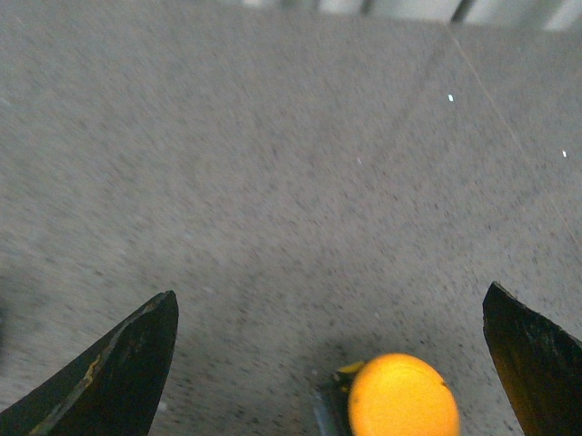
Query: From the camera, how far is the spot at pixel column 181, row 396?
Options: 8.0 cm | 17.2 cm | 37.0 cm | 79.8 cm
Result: 17.2 cm
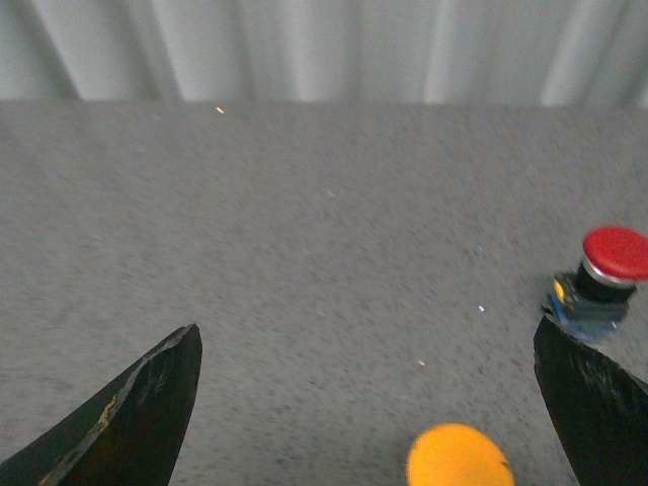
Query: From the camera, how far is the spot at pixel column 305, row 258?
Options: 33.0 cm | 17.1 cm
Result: 33.0 cm
